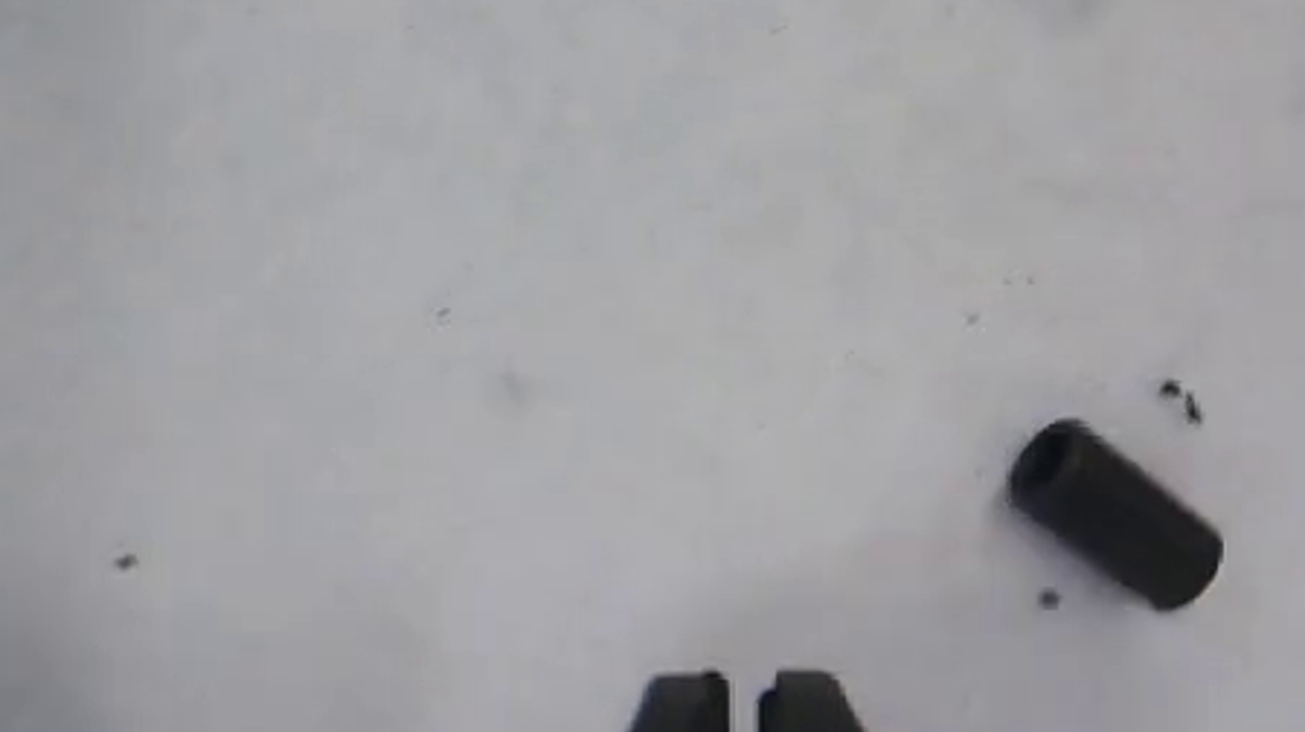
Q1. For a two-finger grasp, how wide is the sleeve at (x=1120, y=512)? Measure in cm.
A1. Probably around 1.9 centimeters.

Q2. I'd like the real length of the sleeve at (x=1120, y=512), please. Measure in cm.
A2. Around 4.1 centimeters, longest side.

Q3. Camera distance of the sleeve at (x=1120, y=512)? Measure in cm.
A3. It's roughly 25.0 centimeters from the lens.

